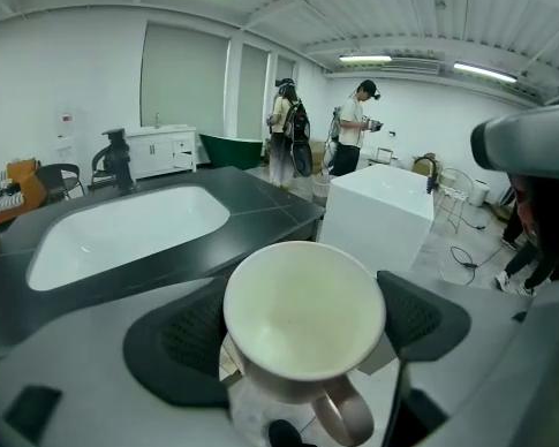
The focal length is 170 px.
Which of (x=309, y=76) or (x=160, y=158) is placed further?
(x=309, y=76)

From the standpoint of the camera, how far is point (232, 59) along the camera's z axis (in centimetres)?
239.7

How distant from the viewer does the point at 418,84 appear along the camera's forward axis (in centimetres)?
256.3

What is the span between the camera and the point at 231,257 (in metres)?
0.277

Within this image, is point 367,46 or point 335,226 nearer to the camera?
point 335,226

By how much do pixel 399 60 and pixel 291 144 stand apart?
3383 mm

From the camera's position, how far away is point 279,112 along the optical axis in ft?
6.025

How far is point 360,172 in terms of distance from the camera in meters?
1.518

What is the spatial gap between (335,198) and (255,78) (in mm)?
3550

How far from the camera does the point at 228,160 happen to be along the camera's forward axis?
2.830m

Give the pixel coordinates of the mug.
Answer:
(303, 320)

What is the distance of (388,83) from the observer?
3.035 meters

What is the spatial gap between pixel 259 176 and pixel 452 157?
452.7cm

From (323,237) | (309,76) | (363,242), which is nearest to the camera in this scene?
(363,242)

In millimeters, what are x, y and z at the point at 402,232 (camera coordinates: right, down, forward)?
(769, 79, 945)

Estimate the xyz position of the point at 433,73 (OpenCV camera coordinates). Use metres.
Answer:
(3.204, -3.044, 1.916)

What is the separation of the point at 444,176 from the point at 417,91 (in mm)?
2245

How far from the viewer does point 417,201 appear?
1010 mm
